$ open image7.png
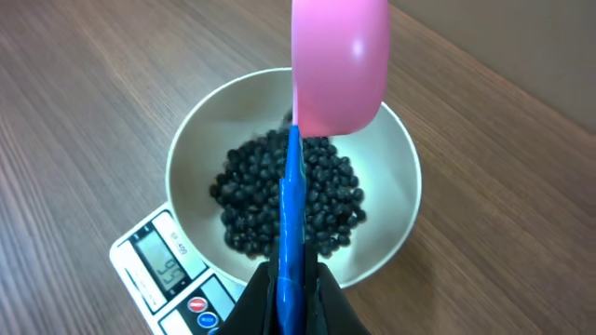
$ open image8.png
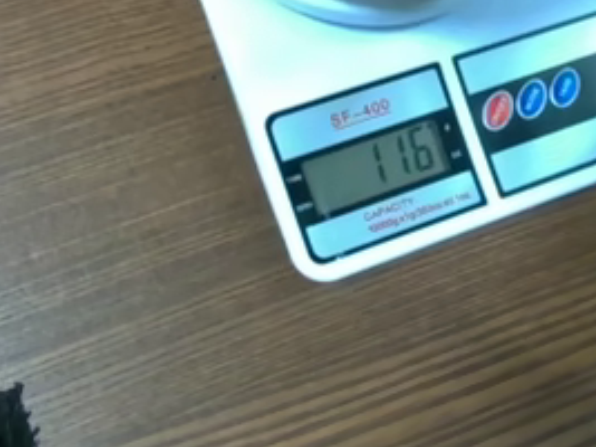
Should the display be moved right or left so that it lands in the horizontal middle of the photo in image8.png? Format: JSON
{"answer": "left"}

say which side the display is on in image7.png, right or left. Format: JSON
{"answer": "left"}

